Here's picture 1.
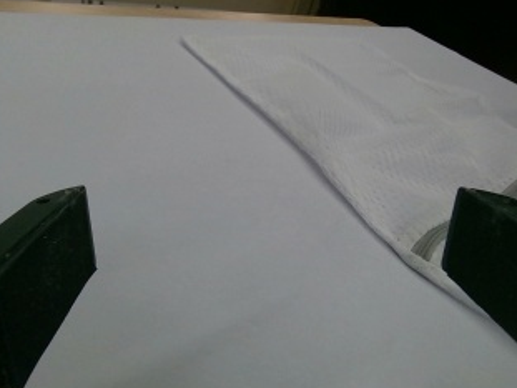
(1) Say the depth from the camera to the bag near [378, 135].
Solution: Approx. 329 millimeters.
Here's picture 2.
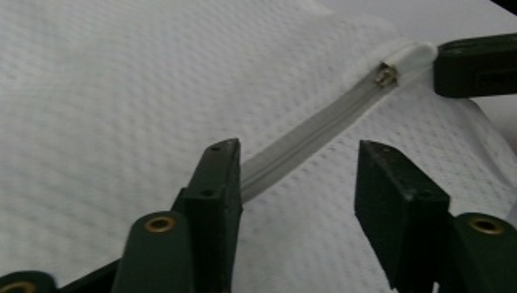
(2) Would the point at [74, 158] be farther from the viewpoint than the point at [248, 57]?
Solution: Nope.
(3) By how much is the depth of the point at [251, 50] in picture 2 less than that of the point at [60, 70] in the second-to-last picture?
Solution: 71 millimeters.
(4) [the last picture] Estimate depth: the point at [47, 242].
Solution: Approx. 125 millimeters.
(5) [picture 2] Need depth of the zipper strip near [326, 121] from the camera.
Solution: Approx. 183 millimeters.
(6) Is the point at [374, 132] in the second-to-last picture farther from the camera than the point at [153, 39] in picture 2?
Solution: Yep.
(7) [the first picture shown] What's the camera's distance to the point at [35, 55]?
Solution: Approx. 293 millimeters.
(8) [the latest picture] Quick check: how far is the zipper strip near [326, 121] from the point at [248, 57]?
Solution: Approx. 63 millimeters.
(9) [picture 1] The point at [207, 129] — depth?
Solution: Approx. 274 millimeters.
